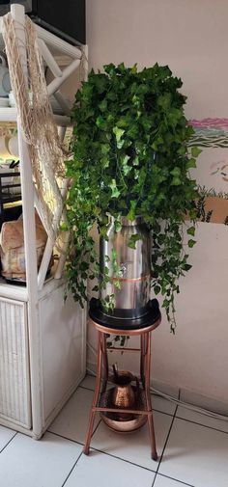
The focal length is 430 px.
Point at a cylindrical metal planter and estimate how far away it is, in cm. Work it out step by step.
Location: (128, 268)
Endpoints: (126, 218), (128, 317)
Span in pixels = sqrt((128 - 126)^2 + (317 - 218)^2) = 99 px
True span ≈ 43.4 cm
Depth = focal length * true span / span in pixels = 430 * 43.4 / 99 = 188.5 cm
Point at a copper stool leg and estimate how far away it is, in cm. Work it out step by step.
Location: (149, 396)
Endpoints: (146, 333), (153, 459)
Span in pixels = sqrt((153 - 146)^2 + (459 - 333)^2) = 126 px
True span ≈ 60.4 cm
Depth = focal length * true span / span in pixels = 430 * 60.4 / 126 = 206.1 cm
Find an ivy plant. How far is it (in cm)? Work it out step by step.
Location: (130, 172)
Endpoints: (128, 67), (173, 330)
Span in pixels = sqrt((173 - 128)^2 + (330 - 67)^2) = 267 px
True span ≈ 107.0 cm
Depth = focal length * true span / span in pixels = 430 * 107.0 / 267 = 172.3 cm
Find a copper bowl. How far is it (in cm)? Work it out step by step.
Location: (119, 418)
Endpoints: (99, 404), (146, 421)
Span in pixels = sqrt((146 - 99)^2 + (421 - 404)^2) = 50 px
True span ≈ 25.0 cm
Depth = focal length * true span / span in pixels = 430 * 25.0 / 50 = 215.0 cm
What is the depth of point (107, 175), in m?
1.728
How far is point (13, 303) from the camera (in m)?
2.016
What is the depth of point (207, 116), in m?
2.037
